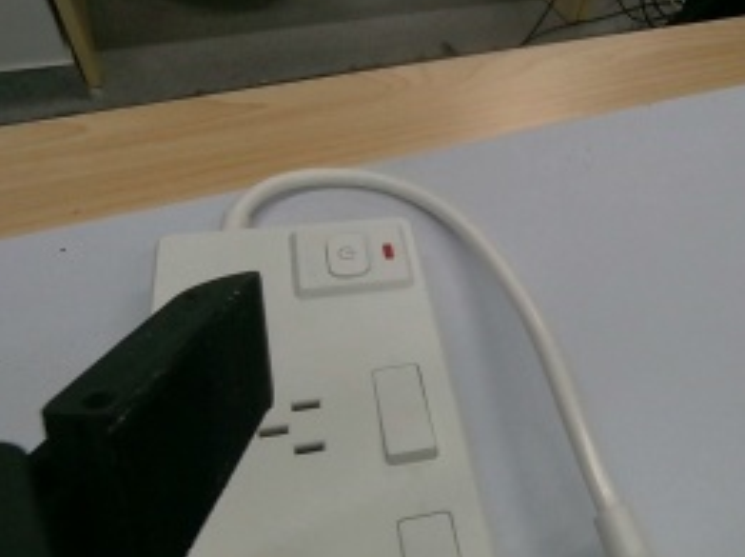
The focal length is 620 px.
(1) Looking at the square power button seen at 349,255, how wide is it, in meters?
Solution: 0.037 meters
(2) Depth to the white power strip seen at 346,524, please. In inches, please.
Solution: 6.1 inches
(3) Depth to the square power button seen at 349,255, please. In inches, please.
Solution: 8.2 inches
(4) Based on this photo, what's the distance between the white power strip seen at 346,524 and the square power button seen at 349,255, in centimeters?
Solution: 8.6 centimeters
